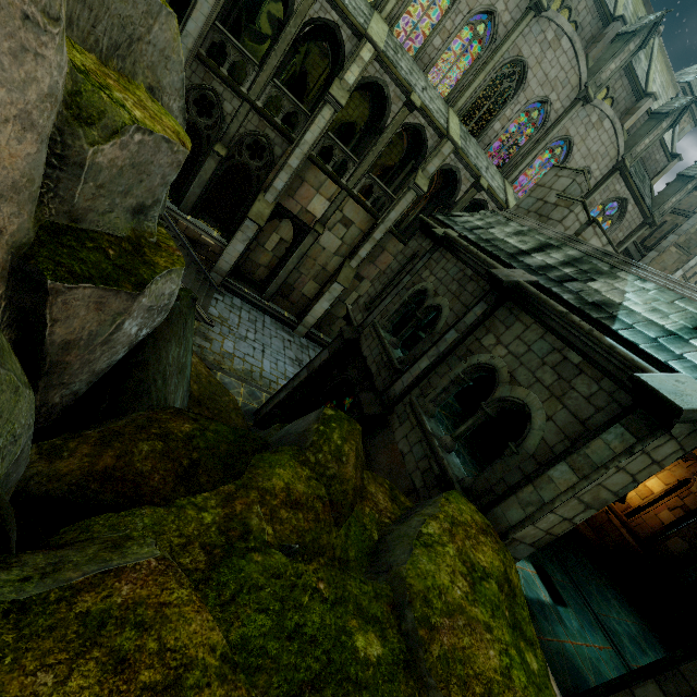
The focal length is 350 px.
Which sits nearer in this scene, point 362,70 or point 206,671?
point 206,671

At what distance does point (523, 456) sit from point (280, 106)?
117 ft

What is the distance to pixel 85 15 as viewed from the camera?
336 centimetres

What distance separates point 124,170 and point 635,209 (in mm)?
34630

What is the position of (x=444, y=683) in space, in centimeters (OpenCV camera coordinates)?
(79, 276, 287)

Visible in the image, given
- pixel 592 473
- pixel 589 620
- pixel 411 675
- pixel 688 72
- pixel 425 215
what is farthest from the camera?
pixel 688 72

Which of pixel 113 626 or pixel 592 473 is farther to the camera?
pixel 592 473

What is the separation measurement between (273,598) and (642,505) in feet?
54.4

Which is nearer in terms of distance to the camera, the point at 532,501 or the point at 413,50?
the point at 532,501

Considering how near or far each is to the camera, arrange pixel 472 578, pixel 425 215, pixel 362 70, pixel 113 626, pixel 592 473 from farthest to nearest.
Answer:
pixel 425 215 → pixel 362 70 → pixel 592 473 → pixel 472 578 → pixel 113 626

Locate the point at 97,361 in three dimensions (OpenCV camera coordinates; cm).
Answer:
(-309, 15, 429)

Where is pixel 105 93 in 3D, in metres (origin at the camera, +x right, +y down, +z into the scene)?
(-2.28, -2.40, 3.27)

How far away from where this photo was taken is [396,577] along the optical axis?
11.7 feet

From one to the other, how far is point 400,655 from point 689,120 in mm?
56269

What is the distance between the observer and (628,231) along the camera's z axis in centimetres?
2766

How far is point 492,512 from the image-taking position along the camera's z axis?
554 centimetres

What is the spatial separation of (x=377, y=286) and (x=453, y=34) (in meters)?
16.6

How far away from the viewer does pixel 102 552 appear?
6.50 feet

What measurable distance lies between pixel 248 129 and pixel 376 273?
10.4m

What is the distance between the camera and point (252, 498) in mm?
3367

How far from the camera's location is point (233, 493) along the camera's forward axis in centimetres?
332

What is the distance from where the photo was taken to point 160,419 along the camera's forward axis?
4.63m

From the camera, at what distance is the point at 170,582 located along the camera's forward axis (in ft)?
6.22
